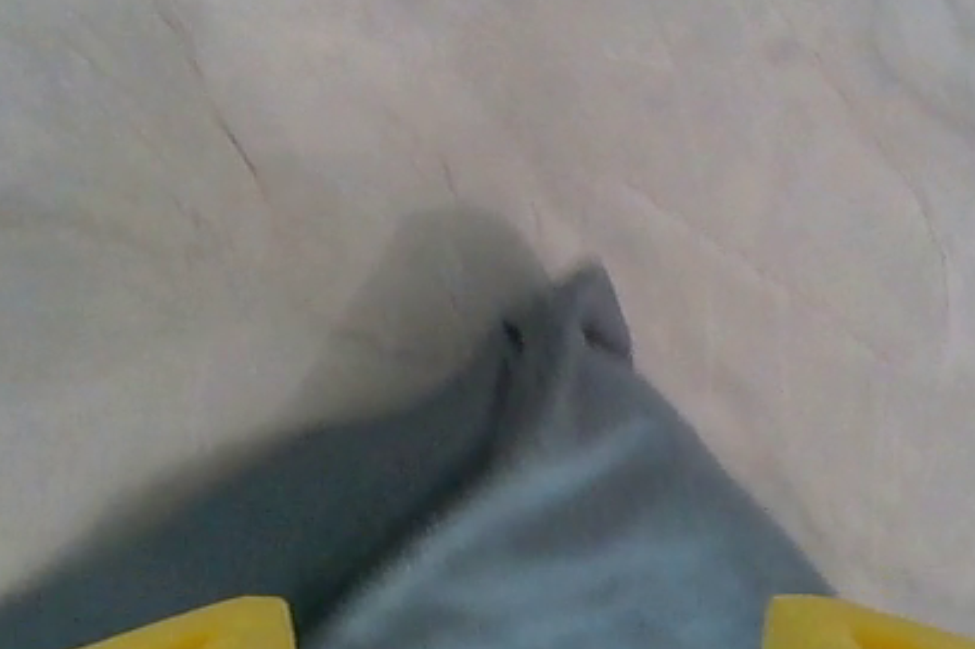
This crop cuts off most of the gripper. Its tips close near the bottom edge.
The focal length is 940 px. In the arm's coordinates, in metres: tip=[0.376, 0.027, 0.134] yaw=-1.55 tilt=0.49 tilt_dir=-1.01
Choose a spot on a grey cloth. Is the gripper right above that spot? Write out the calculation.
Grey cloth: at (525, 575)
Spot straight below the gripper: (295, 356)
Offset right in the picture ≈ 0.034 m
Offset up in the picture ≈ -0.038 m
Picture right, in the arm's axes = (cos(yaw), sin(yaw)) = (cos(-1.55), sin(-1.55)) = (0.021, -1.000)
Picture up, in the arm's axes = (-sin(yaw), cos(yaw)) = (1.000, 0.021)
Move = offset right * picture right + offset up * picture up = 0.034 * (0.021, -1.000) + (-0.038) * (1.000, 0.021) = (-0.037, -0.035) m
New position = tip + move = (0.376, 0.027) + (-0.037, -0.035) = (0.339, -0.008) m
Distance to move = sqrt((-0.037)^2 + (-0.035)^2) = 0.051 m
Lined up (within 0.02 m)? 0.051 >= 0.02, so no
